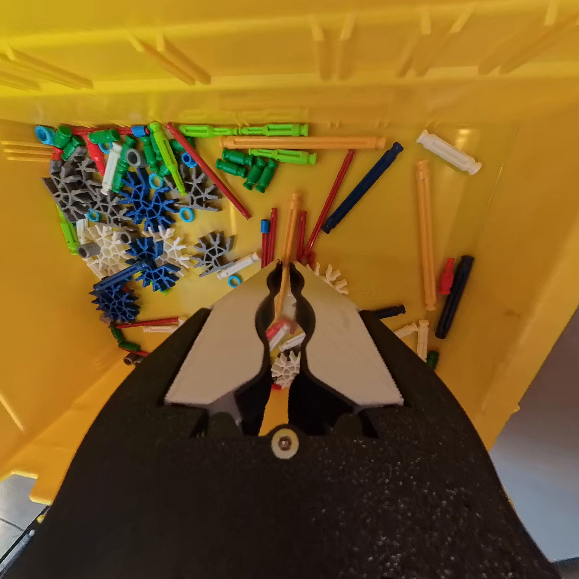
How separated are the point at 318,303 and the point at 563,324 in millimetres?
100

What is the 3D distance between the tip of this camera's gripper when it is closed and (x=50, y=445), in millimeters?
197

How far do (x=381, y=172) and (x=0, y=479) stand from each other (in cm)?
28.4

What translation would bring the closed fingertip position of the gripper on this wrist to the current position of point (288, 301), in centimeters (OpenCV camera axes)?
(-0.1, 2.3, 1.2)

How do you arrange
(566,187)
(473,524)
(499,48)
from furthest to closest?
(566,187) → (499,48) → (473,524)

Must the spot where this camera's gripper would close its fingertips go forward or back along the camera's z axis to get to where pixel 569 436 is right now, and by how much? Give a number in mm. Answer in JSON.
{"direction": "forward", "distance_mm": 30}

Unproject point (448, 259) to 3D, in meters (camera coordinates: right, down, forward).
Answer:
(0.091, -0.017, 0.139)

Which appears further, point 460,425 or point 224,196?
point 224,196

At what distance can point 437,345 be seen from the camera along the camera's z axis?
0.547ft

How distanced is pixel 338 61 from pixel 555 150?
0.094 m

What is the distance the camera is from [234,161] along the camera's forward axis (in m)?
0.134

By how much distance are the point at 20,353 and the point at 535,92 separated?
0.283 meters

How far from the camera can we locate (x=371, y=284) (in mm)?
156

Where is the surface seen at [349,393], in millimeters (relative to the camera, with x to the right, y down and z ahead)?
(16, 28, 66)

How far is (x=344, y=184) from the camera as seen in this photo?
0.134 m

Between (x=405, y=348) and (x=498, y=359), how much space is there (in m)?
0.074

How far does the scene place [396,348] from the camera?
80mm

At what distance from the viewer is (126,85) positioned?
0.089 metres

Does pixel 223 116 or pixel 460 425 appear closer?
pixel 460 425

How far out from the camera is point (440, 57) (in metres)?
0.066

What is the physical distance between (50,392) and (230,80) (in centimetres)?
22.5

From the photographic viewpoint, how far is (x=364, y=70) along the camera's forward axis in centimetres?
7.3

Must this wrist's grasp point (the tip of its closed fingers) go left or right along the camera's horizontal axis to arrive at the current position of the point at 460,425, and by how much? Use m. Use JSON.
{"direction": "right", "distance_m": 0.042}

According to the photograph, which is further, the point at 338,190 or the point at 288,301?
the point at 288,301

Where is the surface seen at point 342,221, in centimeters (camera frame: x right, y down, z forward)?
(3.1, -4.0, 14.3)

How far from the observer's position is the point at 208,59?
7.1 cm

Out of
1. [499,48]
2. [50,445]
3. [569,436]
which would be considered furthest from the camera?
[569,436]
